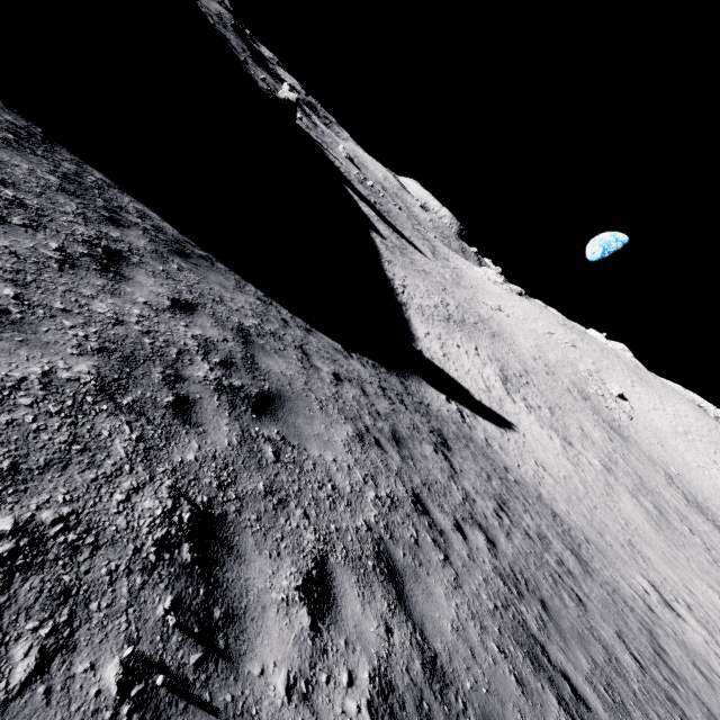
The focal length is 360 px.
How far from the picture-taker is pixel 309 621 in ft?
8.55

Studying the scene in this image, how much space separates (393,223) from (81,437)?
71089 mm

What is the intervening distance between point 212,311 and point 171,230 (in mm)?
3137

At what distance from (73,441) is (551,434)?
1202 inches

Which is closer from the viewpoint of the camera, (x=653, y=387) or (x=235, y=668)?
(x=235, y=668)

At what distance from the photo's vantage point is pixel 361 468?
5355 millimetres

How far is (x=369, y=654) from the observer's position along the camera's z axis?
274cm

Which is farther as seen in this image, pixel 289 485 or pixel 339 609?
pixel 289 485

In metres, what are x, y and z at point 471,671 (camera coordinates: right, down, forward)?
(1.06, 2.95, 3.41)

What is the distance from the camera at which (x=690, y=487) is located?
39969mm

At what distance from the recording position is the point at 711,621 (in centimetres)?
1430

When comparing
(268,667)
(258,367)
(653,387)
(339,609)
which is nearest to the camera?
(268,667)

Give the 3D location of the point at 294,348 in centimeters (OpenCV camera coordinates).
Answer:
(-144, -26, 788)

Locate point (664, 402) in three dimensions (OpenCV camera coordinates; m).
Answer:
(47.10, 6.53, 55.72)

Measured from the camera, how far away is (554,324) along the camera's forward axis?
66812 millimetres

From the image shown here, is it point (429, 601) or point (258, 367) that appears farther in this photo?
point (258, 367)

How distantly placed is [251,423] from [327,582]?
6.09ft

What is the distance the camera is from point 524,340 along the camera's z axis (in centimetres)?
5509

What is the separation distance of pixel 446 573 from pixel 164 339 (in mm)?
4475

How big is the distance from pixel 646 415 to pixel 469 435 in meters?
49.7

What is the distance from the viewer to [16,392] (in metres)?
2.29

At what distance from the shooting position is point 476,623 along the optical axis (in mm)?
4129

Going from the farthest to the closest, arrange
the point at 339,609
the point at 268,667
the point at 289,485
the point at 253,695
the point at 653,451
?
the point at 653,451 → the point at 289,485 → the point at 339,609 → the point at 268,667 → the point at 253,695
